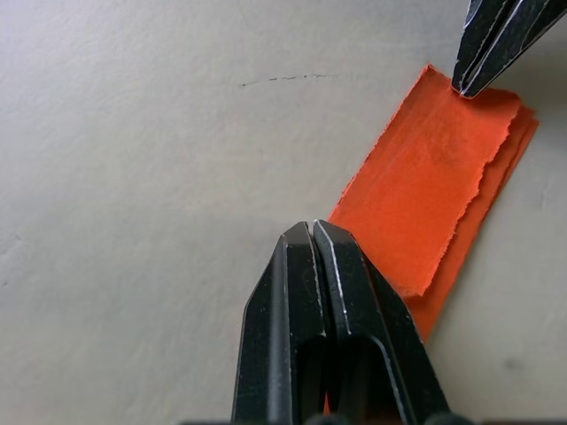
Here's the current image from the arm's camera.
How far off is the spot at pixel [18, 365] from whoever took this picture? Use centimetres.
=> Along the camera's viewing axis, the spot at pixel [18, 365] is 10.2 centimetres out.
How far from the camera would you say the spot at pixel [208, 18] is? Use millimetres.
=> The z-distance from the camera to the spot at pixel [208, 18] is 148 millimetres.
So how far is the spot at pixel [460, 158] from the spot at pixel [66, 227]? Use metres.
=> The 3D distance between the spot at pixel [460, 158] and the spot at pixel [66, 227] comes to 0.133 metres.
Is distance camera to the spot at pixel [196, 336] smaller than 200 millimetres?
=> Yes
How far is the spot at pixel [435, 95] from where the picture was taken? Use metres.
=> The distance between the lens and the spot at pixel [435, 95] is 0.123 metres.
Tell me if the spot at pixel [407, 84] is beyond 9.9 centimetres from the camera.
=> Yes
